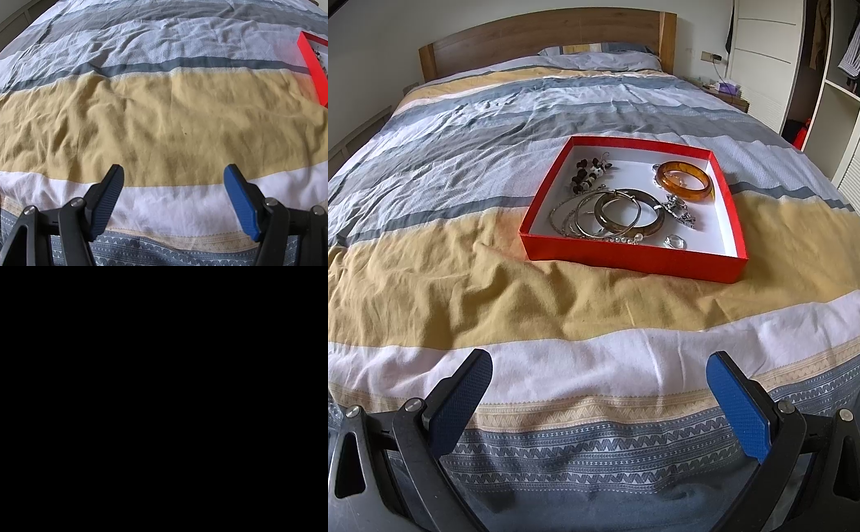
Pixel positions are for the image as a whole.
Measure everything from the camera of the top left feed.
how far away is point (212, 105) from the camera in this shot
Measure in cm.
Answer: It's roughly 21.1 cm from the lens.
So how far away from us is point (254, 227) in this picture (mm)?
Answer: The camera is 61 mm from point (254, 227).
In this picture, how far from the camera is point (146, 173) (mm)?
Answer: It's roughly 176 mm from the lens.
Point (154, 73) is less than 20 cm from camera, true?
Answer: No.
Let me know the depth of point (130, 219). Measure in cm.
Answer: About 15.5 cm.
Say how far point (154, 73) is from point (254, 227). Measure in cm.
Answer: I get 24.4 cm.
